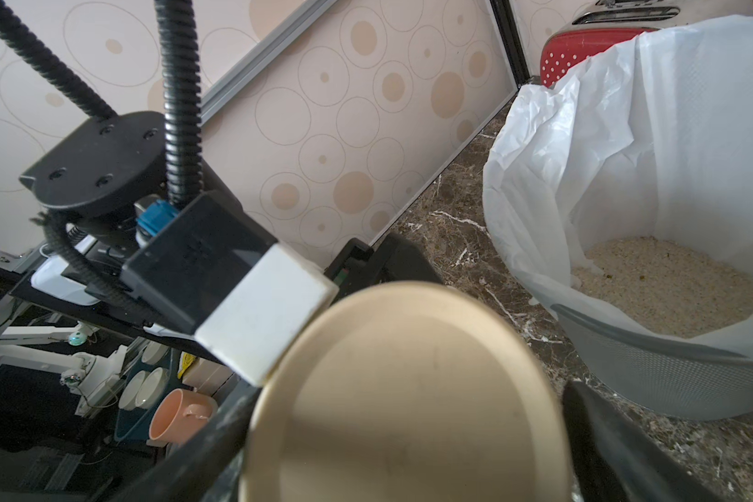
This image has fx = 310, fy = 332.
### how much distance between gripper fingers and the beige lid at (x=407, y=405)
~2.1 centimeters

